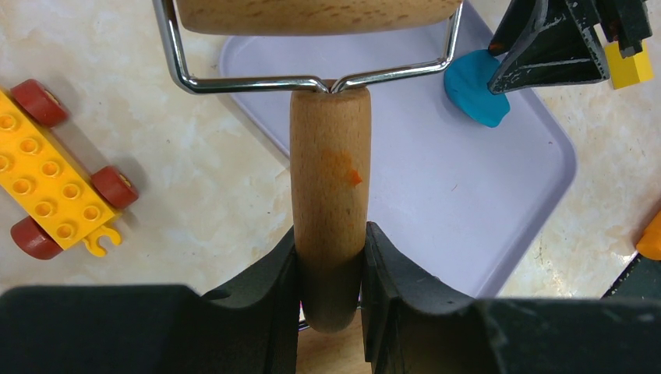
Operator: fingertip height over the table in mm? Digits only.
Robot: 114
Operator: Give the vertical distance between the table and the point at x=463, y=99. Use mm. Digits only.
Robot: 17
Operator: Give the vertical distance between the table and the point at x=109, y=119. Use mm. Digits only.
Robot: 0
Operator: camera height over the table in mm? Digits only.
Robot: 256
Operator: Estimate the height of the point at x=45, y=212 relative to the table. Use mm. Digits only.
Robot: 28
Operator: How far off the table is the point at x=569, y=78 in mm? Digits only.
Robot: 83
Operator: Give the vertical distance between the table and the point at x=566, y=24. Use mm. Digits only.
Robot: 109
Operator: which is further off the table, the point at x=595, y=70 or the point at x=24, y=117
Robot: point at x=595, y=70
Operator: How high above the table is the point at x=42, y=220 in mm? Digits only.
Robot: 29
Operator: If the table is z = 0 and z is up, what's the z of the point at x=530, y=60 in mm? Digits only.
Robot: 75
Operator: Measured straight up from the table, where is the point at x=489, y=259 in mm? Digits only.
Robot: 0
